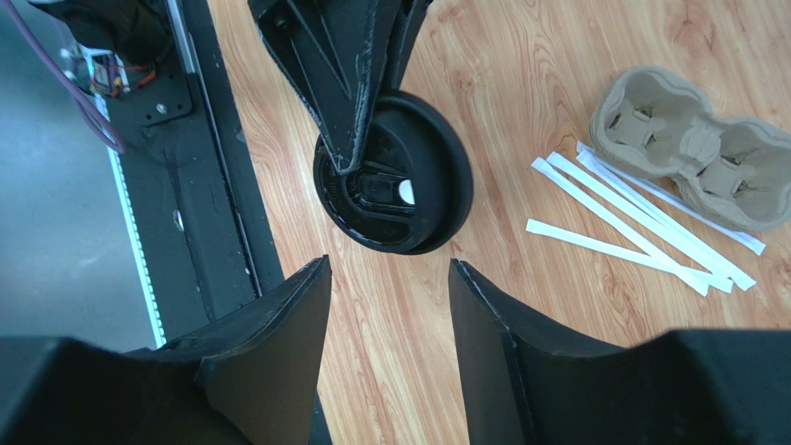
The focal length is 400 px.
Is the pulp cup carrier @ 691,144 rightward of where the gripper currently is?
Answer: Yes.
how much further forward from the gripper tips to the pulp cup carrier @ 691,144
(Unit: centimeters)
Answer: 23.7 centimeters.
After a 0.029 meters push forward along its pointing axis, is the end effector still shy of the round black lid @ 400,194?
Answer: Yes.
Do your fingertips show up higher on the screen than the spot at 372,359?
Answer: Yes.
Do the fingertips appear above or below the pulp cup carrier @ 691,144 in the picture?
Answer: Below.
